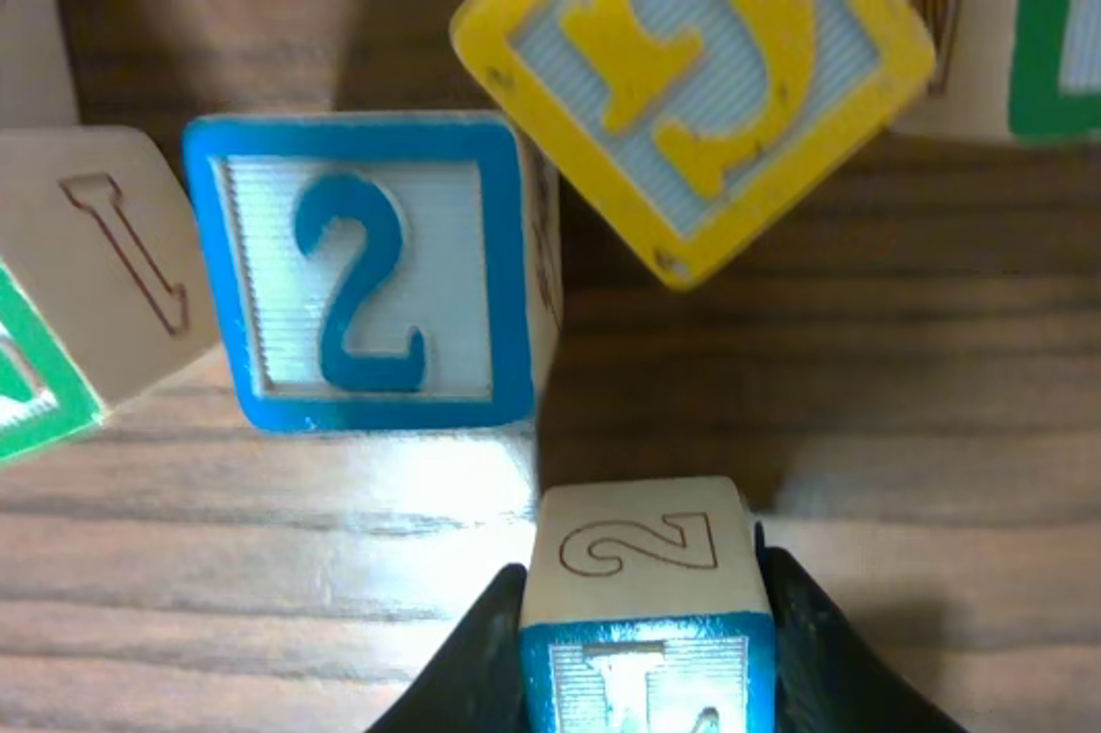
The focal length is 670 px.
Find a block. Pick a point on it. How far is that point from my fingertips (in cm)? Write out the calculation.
Where the fingertips would meet: pixel (626, 615), depth ≈ 9.5 cm
Block: pixel (379, 217), depth ≈ 5.9 cm
Ahead = object depth − fingertip depth = 5.9 − 9.5 = -3.6 cm
Right of the fingertips ≈ -2.2 cm
Down from the fingertips ≈ -4.8 cm
Distance = √(ahead² + right² + down²) = √((-3.6)² + (-2.2)² + (-4.8)²) = 6.4 cm
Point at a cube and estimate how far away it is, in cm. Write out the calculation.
Position in the image: (645, 616)
Opposite edges: (521, 610), (769, 610)
Size in pixels = 769 − 521 = 248 px
Real size ≈ 2.8 cm
Distance = focal length × real size / size in pixels = 670 × 2.8 / 248 = 7.6 cm
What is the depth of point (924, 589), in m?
0.11
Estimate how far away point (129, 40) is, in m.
0.08
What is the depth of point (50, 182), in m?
0.07
